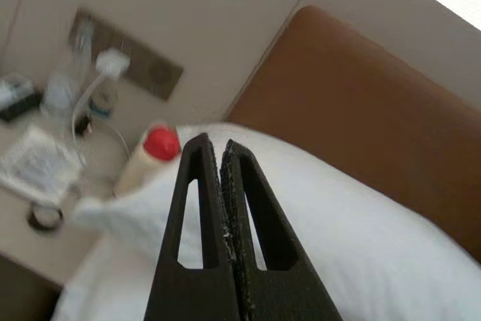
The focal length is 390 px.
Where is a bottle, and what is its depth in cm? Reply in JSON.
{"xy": [70, 74], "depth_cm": 92.5}
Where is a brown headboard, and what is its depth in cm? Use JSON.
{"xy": [336, 97], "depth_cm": 84.7}
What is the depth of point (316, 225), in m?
0.574
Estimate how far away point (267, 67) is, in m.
0.864
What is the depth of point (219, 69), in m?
0.911
